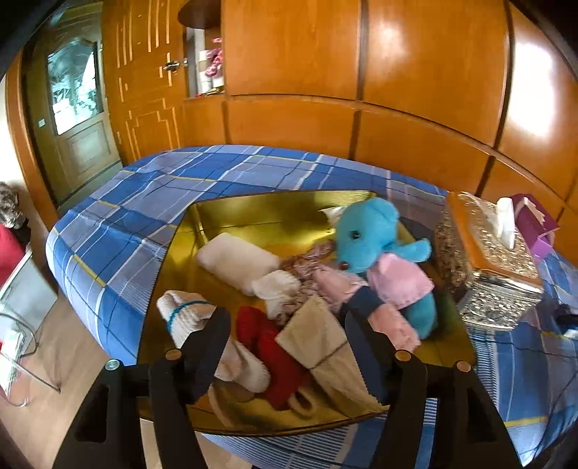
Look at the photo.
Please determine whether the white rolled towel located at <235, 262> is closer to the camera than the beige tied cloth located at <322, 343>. No.
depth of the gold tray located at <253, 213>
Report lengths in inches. 12.3
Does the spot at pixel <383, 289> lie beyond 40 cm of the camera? No.
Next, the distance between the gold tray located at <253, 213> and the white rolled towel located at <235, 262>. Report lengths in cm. 9.8
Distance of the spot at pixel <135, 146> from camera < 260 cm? Yes.
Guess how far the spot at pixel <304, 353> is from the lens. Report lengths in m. 0.142
